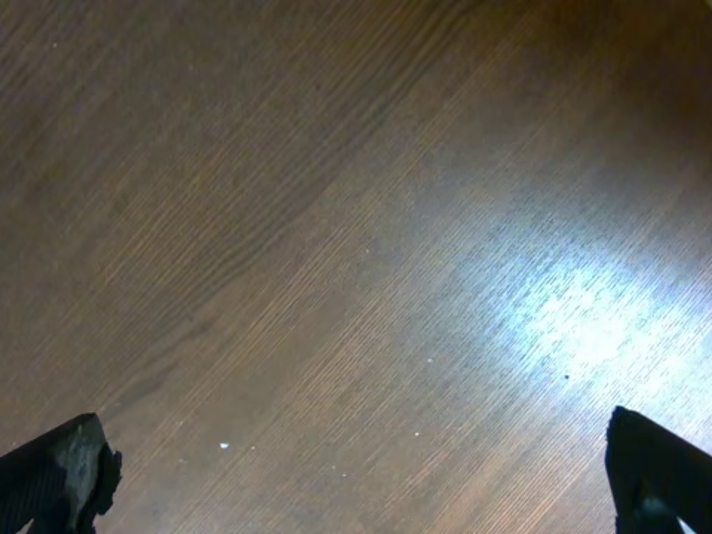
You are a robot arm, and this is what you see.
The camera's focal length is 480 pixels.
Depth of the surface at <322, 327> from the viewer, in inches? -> The camera is 12.5 in from the surface at <322, 327>.
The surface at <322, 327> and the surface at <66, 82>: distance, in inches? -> roughly 8.4 in
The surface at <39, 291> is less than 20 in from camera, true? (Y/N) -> Y
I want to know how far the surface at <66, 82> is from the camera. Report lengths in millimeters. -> The camera is 272 mm from the surface at <66, 82>.
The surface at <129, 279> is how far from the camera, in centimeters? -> Approximately 29.4 cm.
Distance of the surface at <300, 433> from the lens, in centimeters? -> Somewhere near 32.8 cm.
